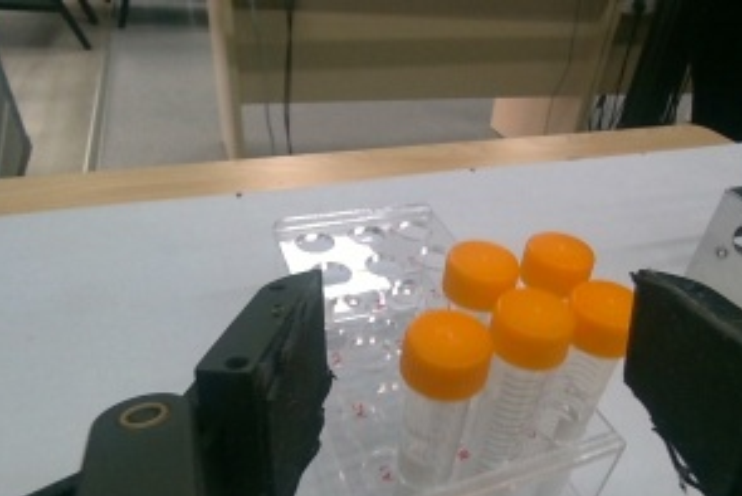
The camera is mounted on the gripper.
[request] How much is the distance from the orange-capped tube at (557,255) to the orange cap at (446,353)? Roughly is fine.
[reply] 2 inches
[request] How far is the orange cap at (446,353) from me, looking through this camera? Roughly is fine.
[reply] 5 inches
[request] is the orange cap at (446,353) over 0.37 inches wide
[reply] yes
